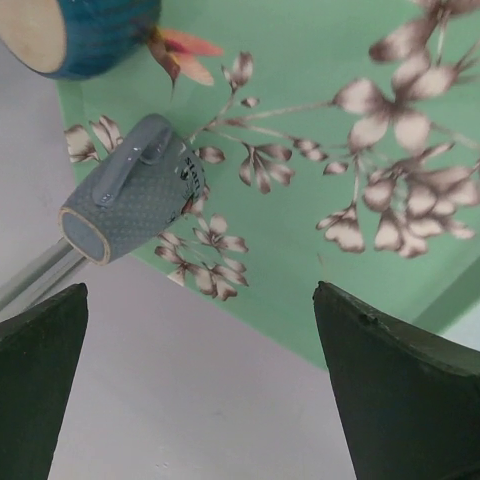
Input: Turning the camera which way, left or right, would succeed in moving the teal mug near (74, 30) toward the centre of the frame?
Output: left
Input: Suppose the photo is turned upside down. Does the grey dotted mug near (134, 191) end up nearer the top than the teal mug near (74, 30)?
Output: yes
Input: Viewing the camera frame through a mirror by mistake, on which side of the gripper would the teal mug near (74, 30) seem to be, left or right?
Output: right
